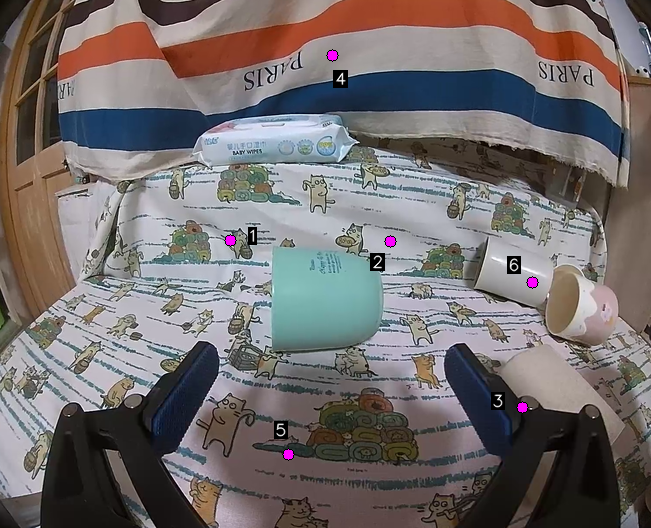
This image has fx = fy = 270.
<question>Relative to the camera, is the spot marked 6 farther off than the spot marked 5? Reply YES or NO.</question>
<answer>YES.</answer>
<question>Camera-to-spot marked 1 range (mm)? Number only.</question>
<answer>365</answer>
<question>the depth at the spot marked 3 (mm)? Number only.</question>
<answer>56</answer>
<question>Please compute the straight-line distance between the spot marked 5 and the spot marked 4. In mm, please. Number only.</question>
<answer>471</answer>
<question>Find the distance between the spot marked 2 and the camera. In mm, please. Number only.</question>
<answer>369</answer>
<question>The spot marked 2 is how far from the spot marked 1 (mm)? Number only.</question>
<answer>227</answer>
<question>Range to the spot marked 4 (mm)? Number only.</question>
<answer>311</answer>
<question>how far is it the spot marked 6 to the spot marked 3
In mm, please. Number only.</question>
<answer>319</answer>
